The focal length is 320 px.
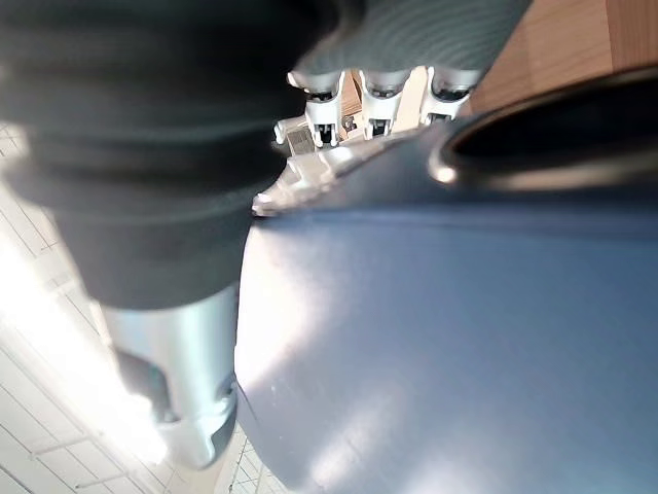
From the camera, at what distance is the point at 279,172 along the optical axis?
7.6 cm

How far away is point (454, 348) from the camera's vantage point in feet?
0.220

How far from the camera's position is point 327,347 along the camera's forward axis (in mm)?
119

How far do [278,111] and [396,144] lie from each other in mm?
32

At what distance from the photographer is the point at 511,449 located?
8.0cm

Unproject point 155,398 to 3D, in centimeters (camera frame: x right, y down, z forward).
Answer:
(-4.5, 3.9, 9.3)

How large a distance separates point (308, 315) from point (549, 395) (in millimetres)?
74

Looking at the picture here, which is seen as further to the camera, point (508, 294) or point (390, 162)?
point (390, 162)

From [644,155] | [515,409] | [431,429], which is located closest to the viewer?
[644,155]

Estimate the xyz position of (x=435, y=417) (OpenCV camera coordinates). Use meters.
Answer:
(0.036, 0.045, 0.096)

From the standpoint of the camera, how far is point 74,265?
0.075m

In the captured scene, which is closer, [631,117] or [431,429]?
[631,117]

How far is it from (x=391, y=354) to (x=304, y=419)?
0.253ft

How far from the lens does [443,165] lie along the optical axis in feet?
0.205

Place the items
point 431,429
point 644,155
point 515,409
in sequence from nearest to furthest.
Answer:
1. point 644,155
2. point 515,409
3. point 431,429

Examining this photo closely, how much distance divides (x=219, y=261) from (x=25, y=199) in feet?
0.131

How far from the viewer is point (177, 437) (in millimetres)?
103

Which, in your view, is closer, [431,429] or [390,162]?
[390,162]

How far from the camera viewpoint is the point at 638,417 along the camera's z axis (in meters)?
0.045

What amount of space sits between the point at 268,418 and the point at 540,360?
15.8 centimetres

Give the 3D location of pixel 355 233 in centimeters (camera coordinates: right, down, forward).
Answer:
(0.9, -0.6, 6.9)

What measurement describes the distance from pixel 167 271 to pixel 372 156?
0.192 feet

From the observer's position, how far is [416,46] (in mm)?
105
